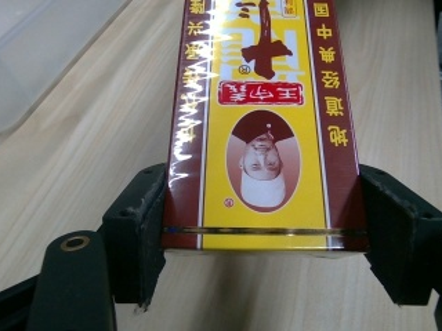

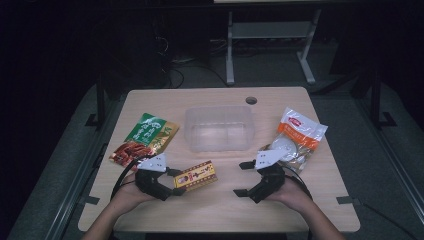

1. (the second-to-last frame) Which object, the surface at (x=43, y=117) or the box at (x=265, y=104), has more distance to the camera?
The surface at (x=43, y=117).
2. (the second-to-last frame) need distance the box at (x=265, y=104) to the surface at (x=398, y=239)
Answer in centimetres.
4.9 cm.
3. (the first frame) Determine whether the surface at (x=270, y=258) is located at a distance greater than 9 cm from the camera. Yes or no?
Yes.
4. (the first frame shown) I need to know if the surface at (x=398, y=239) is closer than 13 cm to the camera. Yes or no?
Yes.
